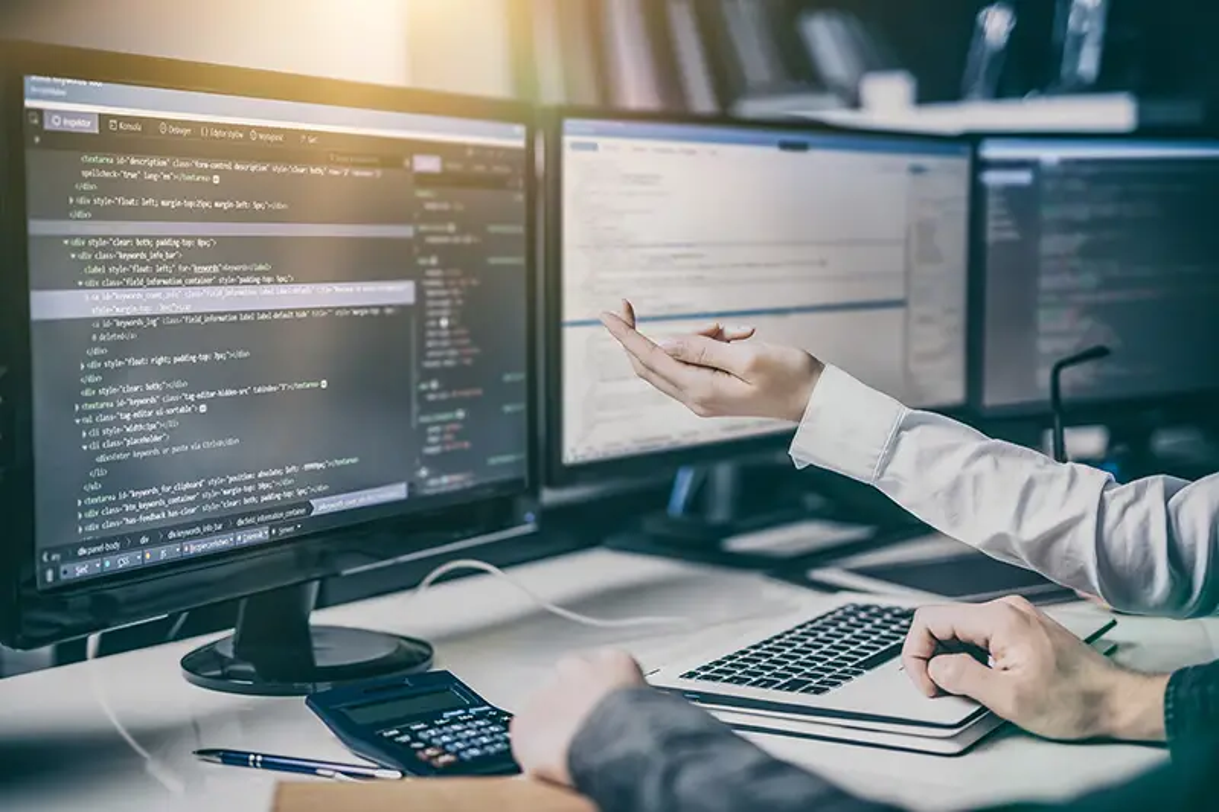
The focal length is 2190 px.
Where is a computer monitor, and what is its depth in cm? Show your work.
Position in the image: (744, 264)
Endpoints: (549, 313), (966, 221)
Span in pixels = √((966 − 549)² + (313 − 221)²) = 427 px
Actual span ≈ 44.6 cm
Depth = focal length × actual span / span in pixels = 2190 × 44.6 / 427 = 228.7 cm
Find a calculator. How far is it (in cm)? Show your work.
Position in the image: (419, 725)
Endpoints: (305, 701), (509, 745)
Span in pixels = √((509 − 305)² + (745 − 701)²) = 209 px
Actual span ≈ 15.8 cm
Depth = focal length × actual span / span in pixels = 2190 × 15.8 / 209 = 165.6 cm
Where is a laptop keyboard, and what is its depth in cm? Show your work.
Position in the image: (815, 652)
Endpoints: (681, 677), (913, 616)
Span in pixels = √((913 − 681)² + (677 − 616)²) = 240 px
Actual span ≈ 20.0 cm
Depth = focal length × actual span / span in pixels = 2190 × 20.0 / 240 = 182.5 cm
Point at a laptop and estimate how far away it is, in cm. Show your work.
Position in the image: (841, 675)
Endpoints: (649, 680), (1111, 625)
Span in pixels = √((1111 − 649)² + (680 − 625)²) = 465 px
Actual span ≈ 37.2 cm
Depth = focal length × actual span / span in pixels = 2190 × 37.2 / 465 = 175.2 cm
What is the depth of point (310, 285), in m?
1.796
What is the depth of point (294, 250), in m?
1.781
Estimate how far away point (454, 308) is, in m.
1.938
